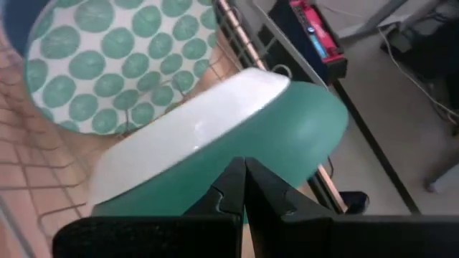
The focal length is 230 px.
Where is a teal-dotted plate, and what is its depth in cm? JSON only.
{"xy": [120, 51], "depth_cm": 23.4}
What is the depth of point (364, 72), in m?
1.755
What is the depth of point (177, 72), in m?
0.317
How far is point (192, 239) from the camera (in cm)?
3.5
